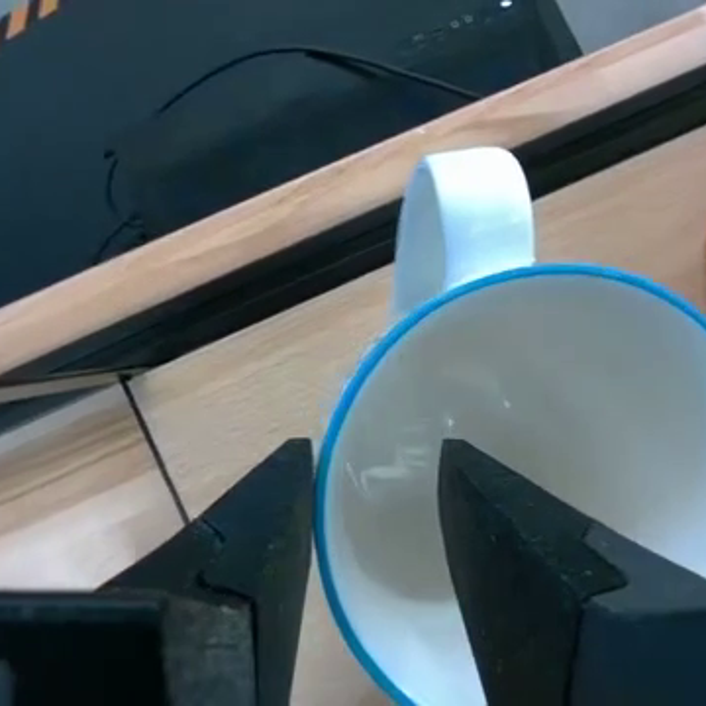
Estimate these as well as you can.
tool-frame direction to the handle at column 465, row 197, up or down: up
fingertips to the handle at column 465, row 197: 2.1 inches
